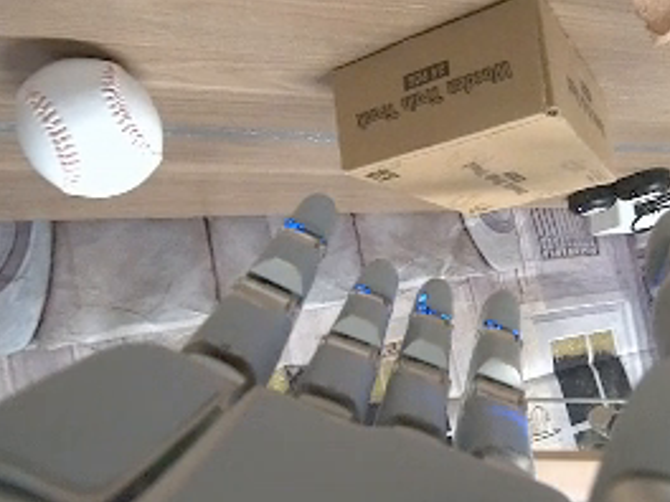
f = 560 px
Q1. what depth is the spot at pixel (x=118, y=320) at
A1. 70.9 centimetres.

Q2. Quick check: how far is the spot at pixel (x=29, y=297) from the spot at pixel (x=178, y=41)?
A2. 44.7 centimetres.

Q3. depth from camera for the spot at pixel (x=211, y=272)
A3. 73.8 centimetres.

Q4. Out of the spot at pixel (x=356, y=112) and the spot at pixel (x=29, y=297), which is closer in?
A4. The spot at pixel (x=356, y=112).

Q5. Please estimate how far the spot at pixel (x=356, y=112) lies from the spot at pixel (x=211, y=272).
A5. 41.3 centimetres.

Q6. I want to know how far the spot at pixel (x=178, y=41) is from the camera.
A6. 35.3 centimetres.

